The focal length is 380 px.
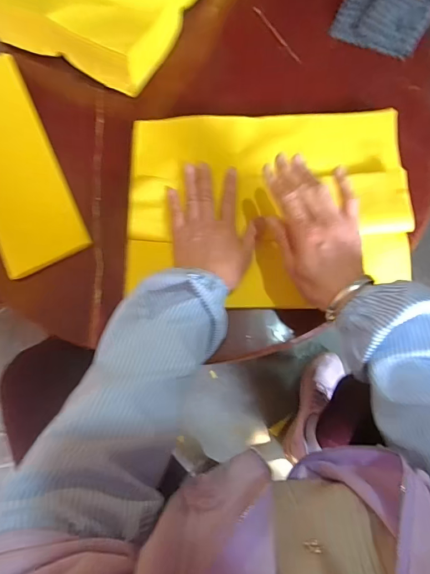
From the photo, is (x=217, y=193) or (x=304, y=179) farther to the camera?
(x=217, y=193)

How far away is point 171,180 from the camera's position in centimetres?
50.4

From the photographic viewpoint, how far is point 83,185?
528mm

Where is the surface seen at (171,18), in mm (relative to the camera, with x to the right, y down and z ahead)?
(-63, -392, 537)

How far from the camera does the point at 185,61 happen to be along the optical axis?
22.86 inches

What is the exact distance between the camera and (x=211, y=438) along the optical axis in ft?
3.005

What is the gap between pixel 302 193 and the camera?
1.293 feet

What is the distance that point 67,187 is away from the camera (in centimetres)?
52.7

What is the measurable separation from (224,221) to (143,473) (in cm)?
29.7

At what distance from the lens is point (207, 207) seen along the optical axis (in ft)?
1.588

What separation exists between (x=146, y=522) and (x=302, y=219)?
292 mm

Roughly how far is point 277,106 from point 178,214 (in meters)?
0.254

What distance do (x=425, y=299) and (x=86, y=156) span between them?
47.0 centimetres

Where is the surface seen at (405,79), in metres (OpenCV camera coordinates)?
(0.275, -0.299, 0.533)

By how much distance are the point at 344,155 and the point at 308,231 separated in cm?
19.6

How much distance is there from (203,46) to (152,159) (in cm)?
22.5

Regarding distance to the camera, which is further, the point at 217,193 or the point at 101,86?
the point at 101,86

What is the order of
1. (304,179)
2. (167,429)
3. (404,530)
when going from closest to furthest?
(404,530) < (167,429) < (304,179)

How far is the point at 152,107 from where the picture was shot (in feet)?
1.861

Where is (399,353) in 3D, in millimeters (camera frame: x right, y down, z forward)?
(164, 59, 334)

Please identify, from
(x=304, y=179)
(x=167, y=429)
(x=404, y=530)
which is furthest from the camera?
(x=304, y=179)

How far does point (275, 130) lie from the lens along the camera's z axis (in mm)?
521

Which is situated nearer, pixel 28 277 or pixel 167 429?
pixel 167 429
